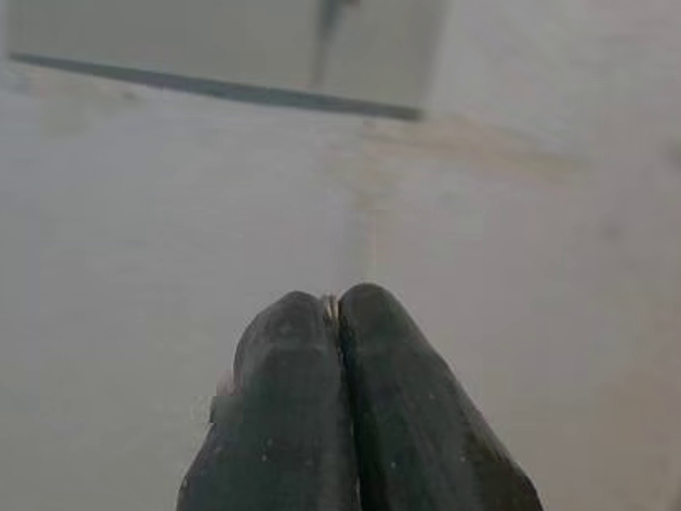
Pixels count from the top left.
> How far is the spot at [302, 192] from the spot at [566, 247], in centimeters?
21.2
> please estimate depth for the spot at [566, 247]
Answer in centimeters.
54.7
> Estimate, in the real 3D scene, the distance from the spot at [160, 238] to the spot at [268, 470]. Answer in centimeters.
50.8
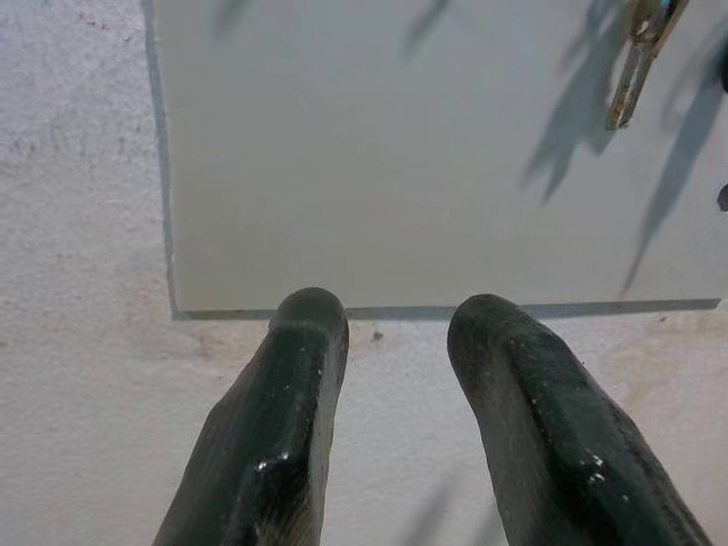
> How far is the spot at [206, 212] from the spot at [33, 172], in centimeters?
5.4
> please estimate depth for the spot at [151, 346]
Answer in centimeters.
19.4
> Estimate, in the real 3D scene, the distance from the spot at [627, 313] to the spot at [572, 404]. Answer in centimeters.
21.0
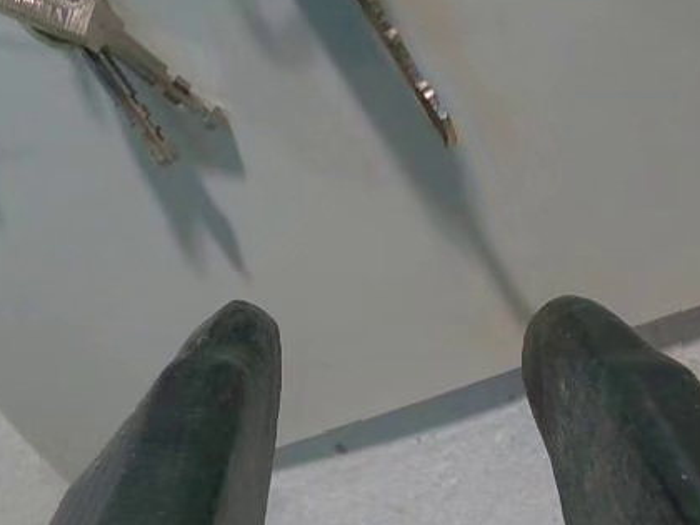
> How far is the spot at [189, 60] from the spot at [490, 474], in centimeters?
12.9
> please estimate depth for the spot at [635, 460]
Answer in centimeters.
6.4
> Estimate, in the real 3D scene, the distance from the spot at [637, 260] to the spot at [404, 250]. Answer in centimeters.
5.0
